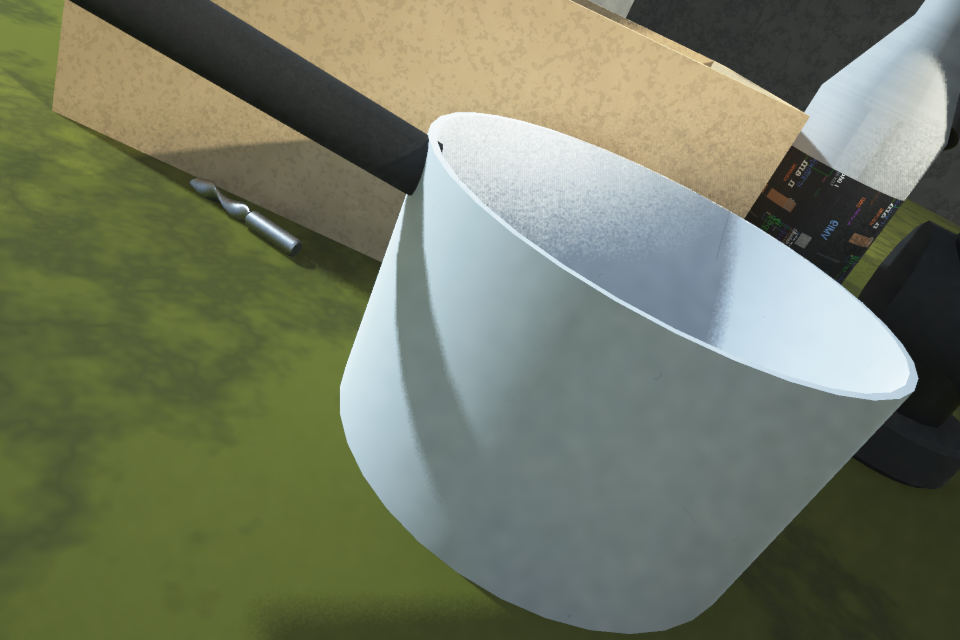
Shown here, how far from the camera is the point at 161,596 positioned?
187mm

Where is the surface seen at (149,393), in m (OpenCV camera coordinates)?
(-0.119, 0.026, 0.247)

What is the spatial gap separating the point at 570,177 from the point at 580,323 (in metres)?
0.184

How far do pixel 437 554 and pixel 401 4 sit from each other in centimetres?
26.4

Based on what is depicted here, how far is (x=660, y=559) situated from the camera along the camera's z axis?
220 mm

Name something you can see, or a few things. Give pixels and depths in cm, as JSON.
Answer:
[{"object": "pot", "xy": [555, 374], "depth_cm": 19.5}]

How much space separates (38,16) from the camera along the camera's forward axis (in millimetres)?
518

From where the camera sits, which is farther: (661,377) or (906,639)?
(906,639)

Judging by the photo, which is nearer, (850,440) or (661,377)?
(661,377)

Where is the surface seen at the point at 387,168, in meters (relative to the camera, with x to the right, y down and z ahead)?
(-0.032, -0.052, 0.235)

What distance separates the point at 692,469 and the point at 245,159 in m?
0.307

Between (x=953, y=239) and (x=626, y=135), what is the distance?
0.756 feet

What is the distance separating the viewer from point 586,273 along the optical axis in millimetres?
382

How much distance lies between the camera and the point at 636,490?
20.4 centimetres

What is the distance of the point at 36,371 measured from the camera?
23.5cm

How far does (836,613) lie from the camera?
11.86 inches

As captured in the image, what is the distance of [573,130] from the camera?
1.173 feet

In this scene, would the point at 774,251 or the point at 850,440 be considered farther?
the point at 774,251
